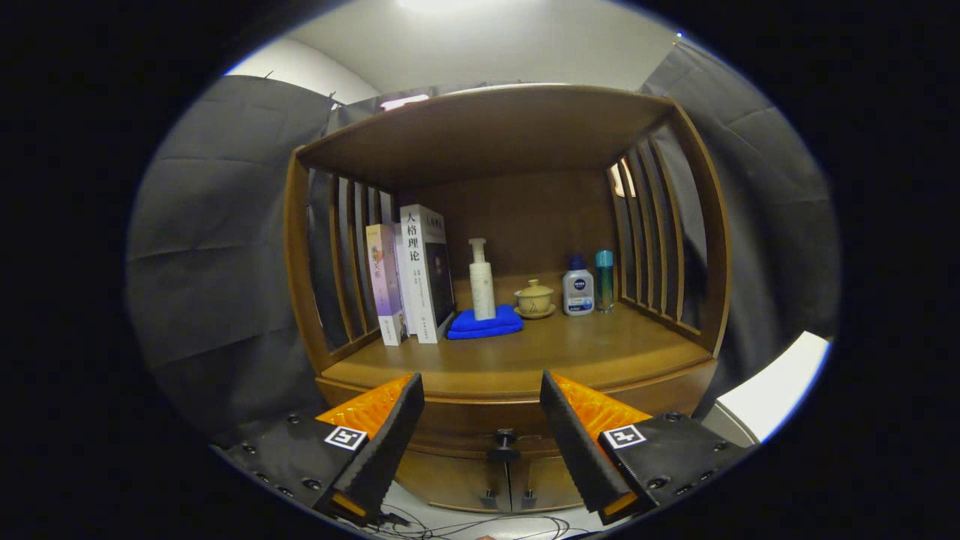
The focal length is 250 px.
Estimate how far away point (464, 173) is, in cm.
48.7
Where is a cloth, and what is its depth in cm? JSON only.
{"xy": [468, 328], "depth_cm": 41.8}
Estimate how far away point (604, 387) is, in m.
0.220
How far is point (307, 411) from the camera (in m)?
0.626
